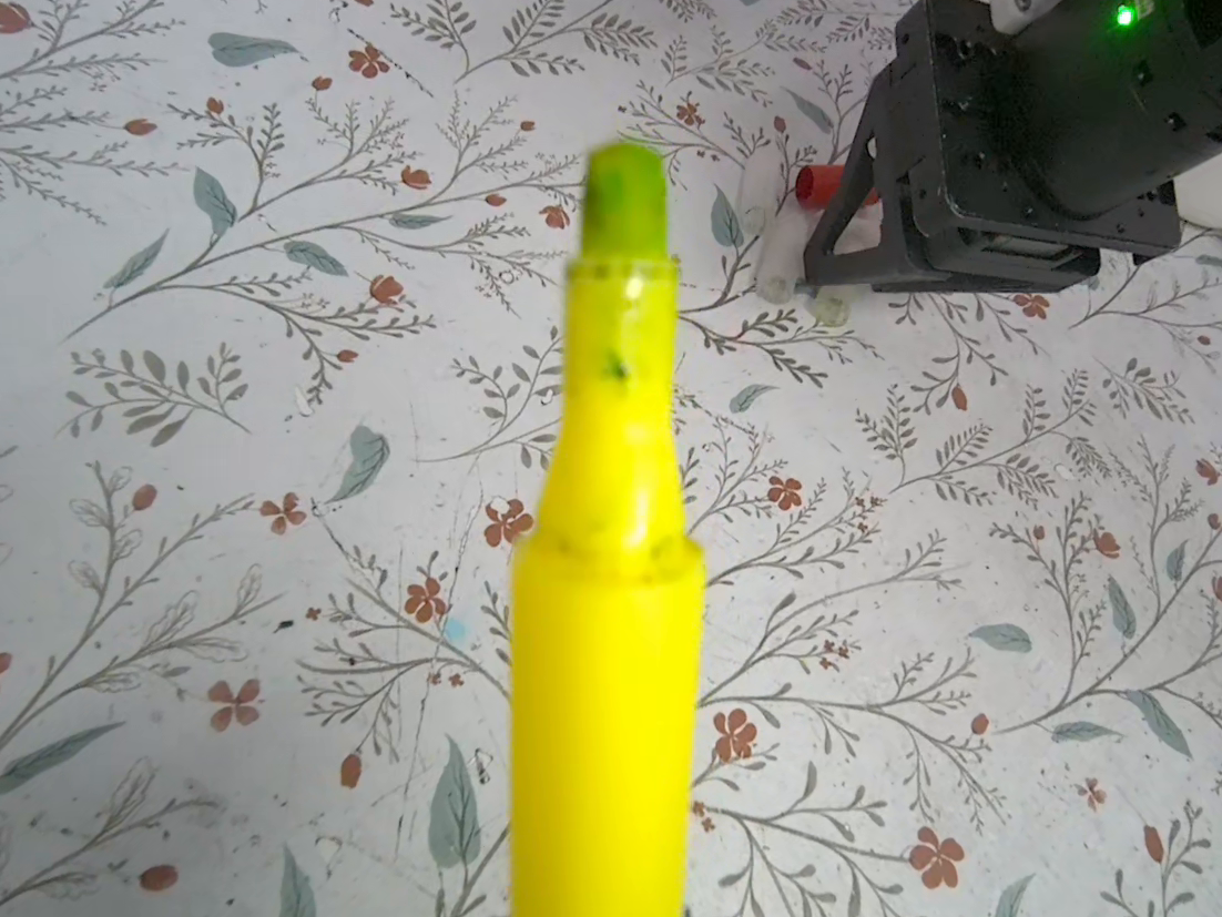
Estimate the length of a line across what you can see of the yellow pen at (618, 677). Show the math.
Real size: about 1.5 cm
Endpoints: (511, 673), (697, 680)
Size in the image = sqrt((697 - 511)^2 + (680 - 673)^2) = 186 px
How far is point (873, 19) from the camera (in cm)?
41.6
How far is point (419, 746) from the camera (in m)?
0.212
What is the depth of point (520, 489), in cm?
25.1
